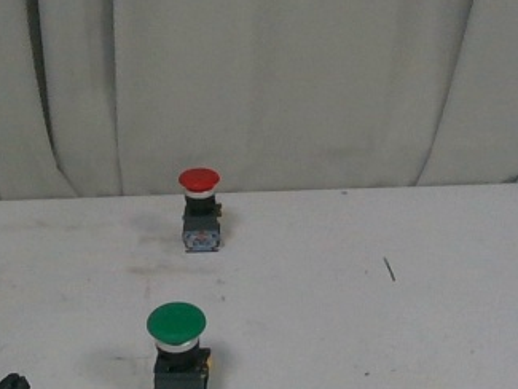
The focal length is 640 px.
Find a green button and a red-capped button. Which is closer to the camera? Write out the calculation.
Green button: at (174, 322), depth ≈ 41.6 cm
Red-capped button: at (196, 179), depth ≈ 58.9 cm
Compare the depths: 41.6 < 58.9
Answer: green button
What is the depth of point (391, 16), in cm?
59.6
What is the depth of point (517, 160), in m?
0.702
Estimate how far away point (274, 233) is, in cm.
64.6
